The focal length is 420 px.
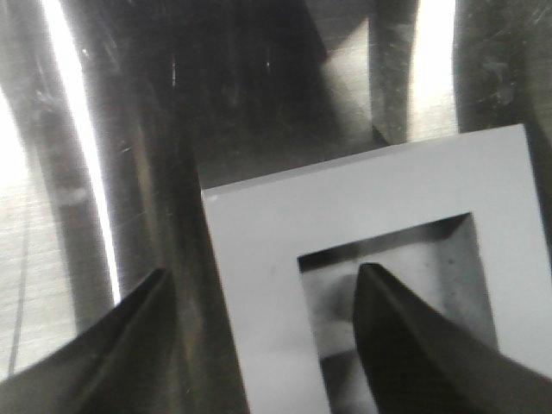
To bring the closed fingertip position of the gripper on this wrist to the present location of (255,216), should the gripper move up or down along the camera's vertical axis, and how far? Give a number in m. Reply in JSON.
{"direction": "up", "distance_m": 0.023}

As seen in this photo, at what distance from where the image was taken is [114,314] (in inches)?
3.56

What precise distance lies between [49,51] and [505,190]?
0.578 feet

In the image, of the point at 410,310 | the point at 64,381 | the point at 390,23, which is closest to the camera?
the point at 64,381

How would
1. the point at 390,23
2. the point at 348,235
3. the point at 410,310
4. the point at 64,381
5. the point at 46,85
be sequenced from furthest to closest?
the point at 390,23, the point at 46,85, the point at 348,235, the point at 410,310, the point at 64,381

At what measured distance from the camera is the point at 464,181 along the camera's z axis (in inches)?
4.67

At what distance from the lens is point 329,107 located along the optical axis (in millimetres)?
194

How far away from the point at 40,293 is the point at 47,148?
0.196 ft

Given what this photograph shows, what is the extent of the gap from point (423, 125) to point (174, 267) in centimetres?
13.1

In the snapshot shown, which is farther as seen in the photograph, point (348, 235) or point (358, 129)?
point (358, 129)

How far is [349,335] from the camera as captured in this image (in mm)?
130

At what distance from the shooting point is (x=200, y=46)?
0.615 feet

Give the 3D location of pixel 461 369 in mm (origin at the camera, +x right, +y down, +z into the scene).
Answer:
(32, 30, 71)

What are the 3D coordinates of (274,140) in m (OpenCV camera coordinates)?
(0.004, -0.022, 0.191)

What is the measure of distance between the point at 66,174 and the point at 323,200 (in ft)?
0.389

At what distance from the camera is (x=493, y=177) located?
0.120 meters

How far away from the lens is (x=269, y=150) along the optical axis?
0.190m

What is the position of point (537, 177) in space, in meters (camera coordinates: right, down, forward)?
(0.133, -0.005, 0.210)

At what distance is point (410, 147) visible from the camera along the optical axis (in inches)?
4.63

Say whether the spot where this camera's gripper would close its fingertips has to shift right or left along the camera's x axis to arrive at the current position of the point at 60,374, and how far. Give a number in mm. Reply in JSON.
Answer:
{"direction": "left", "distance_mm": 33}

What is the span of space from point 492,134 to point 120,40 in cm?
14.8

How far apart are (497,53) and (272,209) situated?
161 mm

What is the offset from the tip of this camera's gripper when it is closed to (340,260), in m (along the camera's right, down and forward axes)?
(0.023, -0.008, 0.009)

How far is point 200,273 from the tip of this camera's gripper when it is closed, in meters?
0.073

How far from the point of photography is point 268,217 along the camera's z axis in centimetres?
11.1

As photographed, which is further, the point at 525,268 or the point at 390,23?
the point at 390,23
